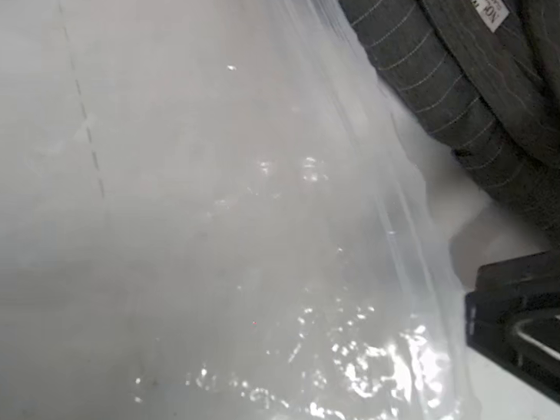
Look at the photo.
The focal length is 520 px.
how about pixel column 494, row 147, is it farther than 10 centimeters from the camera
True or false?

true

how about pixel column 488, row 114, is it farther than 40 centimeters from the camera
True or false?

false

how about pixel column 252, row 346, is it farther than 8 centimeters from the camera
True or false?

true

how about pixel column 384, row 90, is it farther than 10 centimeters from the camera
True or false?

true

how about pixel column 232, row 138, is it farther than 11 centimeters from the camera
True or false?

true

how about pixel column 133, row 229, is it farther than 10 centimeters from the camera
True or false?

true

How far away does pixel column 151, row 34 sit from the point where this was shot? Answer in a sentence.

The camera is 19.2 centimeters from pixel column 151, row 34.

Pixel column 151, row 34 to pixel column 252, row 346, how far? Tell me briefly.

Just about 11.3 centimeters.

